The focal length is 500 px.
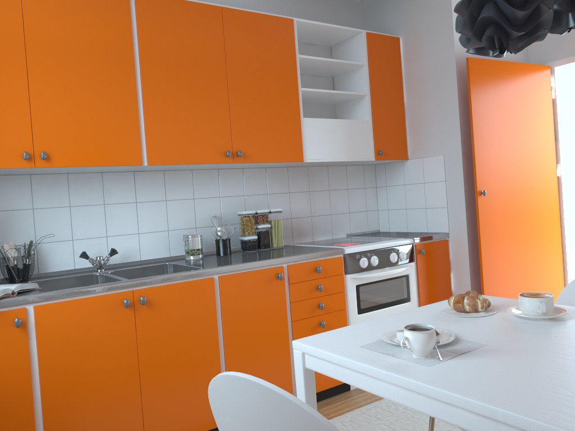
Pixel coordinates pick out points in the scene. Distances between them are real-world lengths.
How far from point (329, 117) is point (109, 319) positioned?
232 cm

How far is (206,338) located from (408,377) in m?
1.54

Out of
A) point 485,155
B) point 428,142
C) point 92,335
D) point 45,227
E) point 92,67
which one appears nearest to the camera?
point 92,335

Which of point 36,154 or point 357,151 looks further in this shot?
point 357,151

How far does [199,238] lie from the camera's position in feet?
9.68

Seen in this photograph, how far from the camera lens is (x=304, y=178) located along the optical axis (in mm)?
3659

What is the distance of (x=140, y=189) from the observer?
2.98 m

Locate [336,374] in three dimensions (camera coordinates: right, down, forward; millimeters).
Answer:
(165, 422, 1280)

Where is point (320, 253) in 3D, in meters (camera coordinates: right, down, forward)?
(0.28, 0.25, 2.87)

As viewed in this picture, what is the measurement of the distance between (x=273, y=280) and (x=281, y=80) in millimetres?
1275

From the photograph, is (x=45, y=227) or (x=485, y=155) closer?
(x=45, y=227)

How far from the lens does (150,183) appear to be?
3.02m

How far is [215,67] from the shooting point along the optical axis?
2.88m

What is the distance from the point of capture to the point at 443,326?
4.76 feet

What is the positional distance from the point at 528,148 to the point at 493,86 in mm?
544

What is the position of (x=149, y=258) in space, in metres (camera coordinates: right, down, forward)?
(-0.74, 0.29, 3.00)

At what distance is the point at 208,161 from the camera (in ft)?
9.31

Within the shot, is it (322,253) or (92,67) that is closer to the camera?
(92,67)

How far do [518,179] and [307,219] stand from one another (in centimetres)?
150

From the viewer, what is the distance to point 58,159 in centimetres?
240

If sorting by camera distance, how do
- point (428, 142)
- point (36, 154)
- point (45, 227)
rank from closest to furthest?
1. point (36, 154)
2. point (45, 227)
3. point (428, 142)

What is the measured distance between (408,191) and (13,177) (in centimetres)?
267

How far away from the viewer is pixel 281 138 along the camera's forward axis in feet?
10.2
